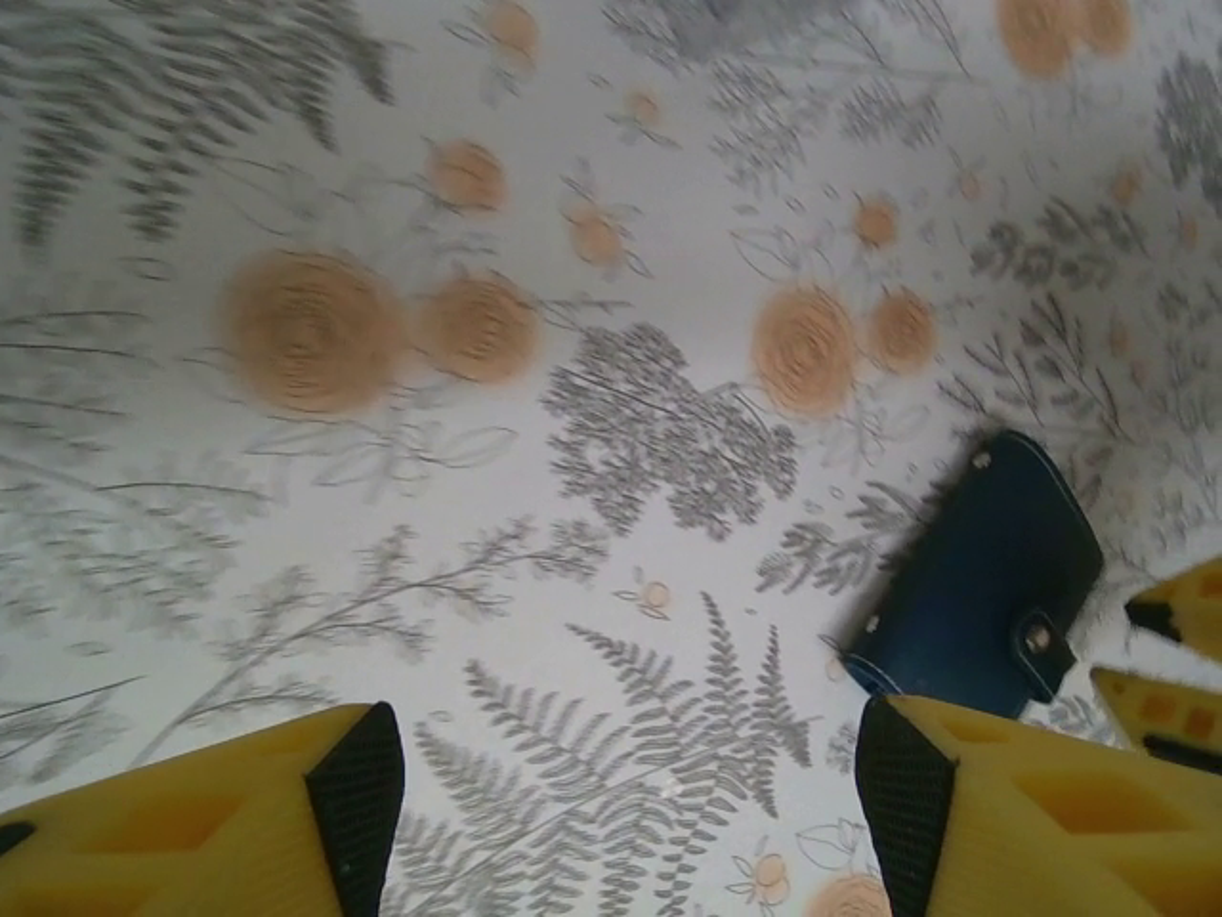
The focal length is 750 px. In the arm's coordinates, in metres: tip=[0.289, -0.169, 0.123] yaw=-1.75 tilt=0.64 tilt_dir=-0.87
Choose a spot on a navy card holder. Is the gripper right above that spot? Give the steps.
Navy card holder: at (969, 625)
Going straight down, the gripper lands at: (447, 605)
Error right in the picture ~ 0.170 m
Error up in the picture ~ -0.019 m
Picture right, in the arm's axes = (cos(yaw), sin(yaw)) = (cos(-1.75), sin(-1.75)) = (-0.178, -0.984)
Picture up, in the arm's axes = (-sin(yaw), cos(yaw)) = (0.984, -0.178)
Move = error right * picture right + error up * picture up = 0.170 * (-0.178, -0.984) + (-0.019) * (0.984, -0.178) = (-0.049, -0.164) m
New position = tip + move = (0.289, -0.169) + (-0.049, -0.164) = (0.240, -0.333) m
Length of the move = sqrt((-0.049)**2 + (-0.164)**2) = 0.171 m
Lined up (within 0.02 m)? 0.171 >= 0.02, so no
